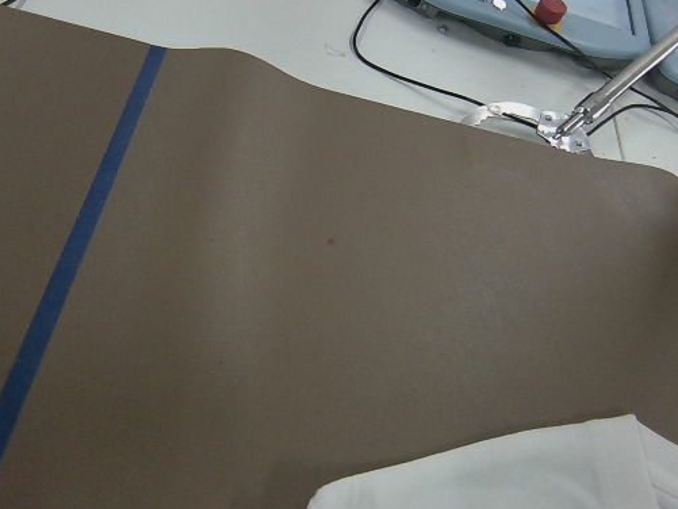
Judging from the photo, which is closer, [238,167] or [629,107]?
[238,167]

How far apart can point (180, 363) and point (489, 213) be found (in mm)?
199

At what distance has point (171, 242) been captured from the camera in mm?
310

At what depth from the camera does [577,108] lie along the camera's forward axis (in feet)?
1.91

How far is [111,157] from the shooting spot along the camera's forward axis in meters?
0.33

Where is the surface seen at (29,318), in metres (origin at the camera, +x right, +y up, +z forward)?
(-0.134, -0.028, 0.272)

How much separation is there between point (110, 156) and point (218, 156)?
56 mm

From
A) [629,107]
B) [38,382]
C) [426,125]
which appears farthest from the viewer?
[629,107]

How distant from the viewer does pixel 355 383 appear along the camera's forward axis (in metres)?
0.29

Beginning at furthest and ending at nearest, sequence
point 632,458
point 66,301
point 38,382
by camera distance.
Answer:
point 632,458 > point 66,301 > point 38,382

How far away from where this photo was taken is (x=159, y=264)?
302mm

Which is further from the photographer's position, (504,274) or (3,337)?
(504,274)

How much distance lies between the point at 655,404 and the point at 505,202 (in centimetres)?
13.7

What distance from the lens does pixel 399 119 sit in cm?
40.0

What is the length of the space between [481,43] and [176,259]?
463 millimetres

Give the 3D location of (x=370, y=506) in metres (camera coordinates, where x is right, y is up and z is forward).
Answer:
(0.013, -0.105, 0.263)

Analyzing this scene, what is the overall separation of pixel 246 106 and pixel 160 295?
13.7cm

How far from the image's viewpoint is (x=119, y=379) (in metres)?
0.27

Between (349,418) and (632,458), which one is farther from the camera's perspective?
(632,458)

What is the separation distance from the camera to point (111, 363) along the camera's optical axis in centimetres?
27.1

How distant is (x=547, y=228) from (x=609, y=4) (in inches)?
17.62

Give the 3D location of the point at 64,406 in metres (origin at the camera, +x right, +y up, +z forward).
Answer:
(-0.112, -0.062, 0.256)

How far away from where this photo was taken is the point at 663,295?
14.60 inches
